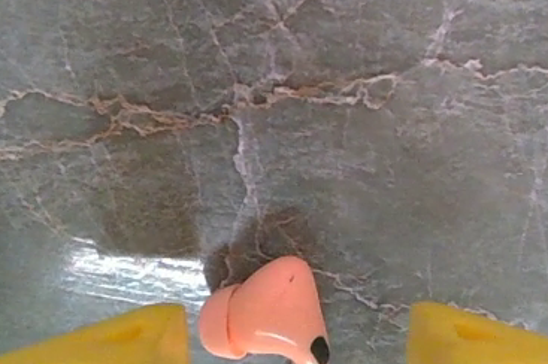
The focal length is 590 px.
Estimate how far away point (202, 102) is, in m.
0.10
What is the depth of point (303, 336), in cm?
9.7
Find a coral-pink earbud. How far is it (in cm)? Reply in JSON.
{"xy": [265, 315], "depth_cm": 9.8}
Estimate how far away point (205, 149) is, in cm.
9.9
